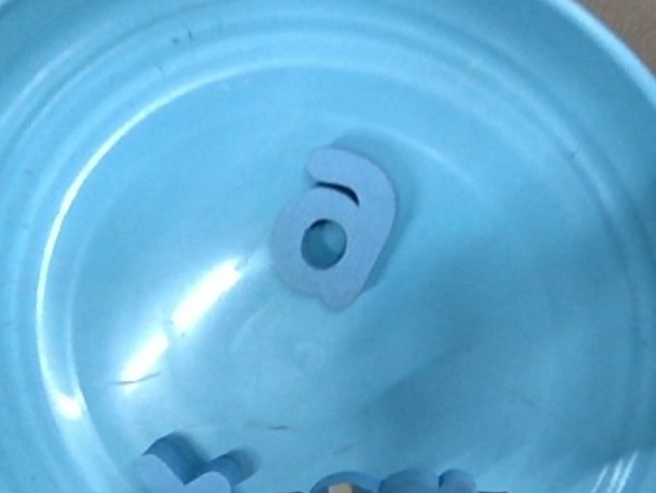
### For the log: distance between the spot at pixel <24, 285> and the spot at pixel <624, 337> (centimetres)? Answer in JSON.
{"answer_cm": 14.6}

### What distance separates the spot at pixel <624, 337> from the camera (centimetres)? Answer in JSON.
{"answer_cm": 16.4}

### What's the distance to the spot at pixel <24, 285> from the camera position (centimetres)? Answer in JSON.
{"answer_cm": 19.5}

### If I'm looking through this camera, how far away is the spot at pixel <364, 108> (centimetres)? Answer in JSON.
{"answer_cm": 17.0}

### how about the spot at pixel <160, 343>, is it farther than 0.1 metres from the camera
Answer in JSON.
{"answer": true}

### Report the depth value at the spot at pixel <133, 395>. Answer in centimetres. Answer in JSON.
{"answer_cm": 19.7}

